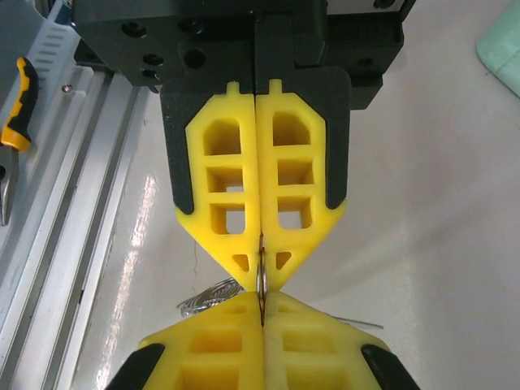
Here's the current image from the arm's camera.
Measured left/right from the fingertips, the silvery coil at [208, 295] sits 40 millimeters to the left.
The forward distance from the fingertips along the gripper's axis to the silvery coil at [208, 295] is 112 millimeters.
